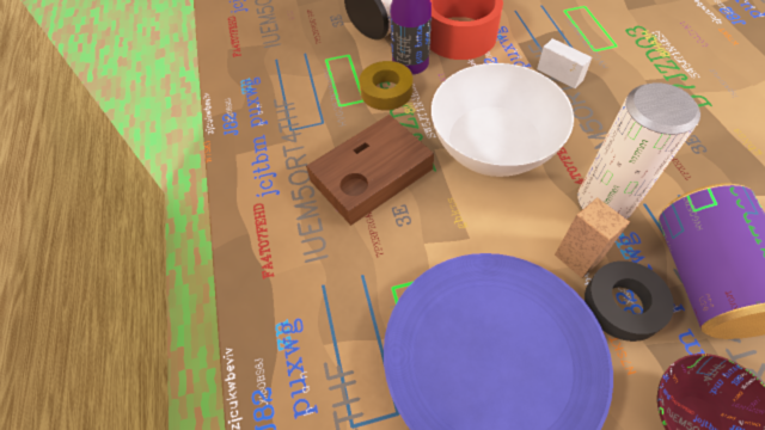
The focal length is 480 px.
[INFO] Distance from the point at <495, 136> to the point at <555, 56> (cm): 12.5
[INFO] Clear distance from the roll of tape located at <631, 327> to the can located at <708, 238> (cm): 1.1
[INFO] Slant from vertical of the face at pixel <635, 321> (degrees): 90
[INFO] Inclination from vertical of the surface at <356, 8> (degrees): 0
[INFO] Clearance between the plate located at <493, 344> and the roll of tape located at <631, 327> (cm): 0.5
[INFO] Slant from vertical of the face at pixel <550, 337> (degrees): 90
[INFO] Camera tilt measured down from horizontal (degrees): 58
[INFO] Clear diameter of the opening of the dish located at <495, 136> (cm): 13.7
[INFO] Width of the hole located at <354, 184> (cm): 2.8
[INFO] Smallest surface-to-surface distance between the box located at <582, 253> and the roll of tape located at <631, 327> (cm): 0.6
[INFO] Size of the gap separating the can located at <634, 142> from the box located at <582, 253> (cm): 3.0
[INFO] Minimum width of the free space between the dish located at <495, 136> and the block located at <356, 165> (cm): 1.2
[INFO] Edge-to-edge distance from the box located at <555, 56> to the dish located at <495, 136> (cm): 5.7
